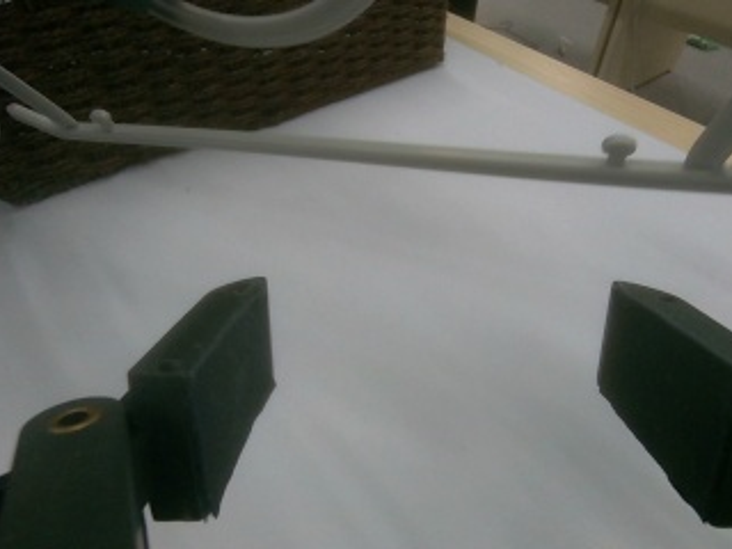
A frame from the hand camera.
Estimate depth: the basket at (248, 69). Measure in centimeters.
36.1 cm
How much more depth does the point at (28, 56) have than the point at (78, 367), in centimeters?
3.8 cm
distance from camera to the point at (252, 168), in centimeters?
35.7 cm
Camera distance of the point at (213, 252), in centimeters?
30.0 cm
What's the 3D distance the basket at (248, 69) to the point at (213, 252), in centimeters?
14.8 cm
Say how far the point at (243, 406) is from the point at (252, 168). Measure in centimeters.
29.4 cm
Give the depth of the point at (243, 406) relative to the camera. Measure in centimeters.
8.6 cm
